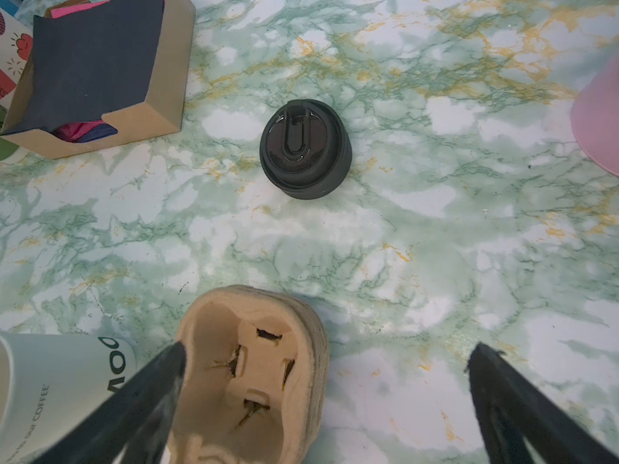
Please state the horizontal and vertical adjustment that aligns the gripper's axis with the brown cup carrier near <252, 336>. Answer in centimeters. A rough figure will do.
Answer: Move 5 cm left and 11 cm down.
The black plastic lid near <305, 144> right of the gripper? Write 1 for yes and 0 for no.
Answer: 0
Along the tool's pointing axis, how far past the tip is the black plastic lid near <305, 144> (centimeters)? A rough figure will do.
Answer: 20 cm.
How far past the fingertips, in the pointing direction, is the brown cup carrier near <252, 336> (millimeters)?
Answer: Roughly 98 mm ahead of the tips.
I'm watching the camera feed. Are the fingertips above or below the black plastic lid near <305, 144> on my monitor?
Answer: The fingertips appear below the black plastic lid near <305, 144> in the shot.
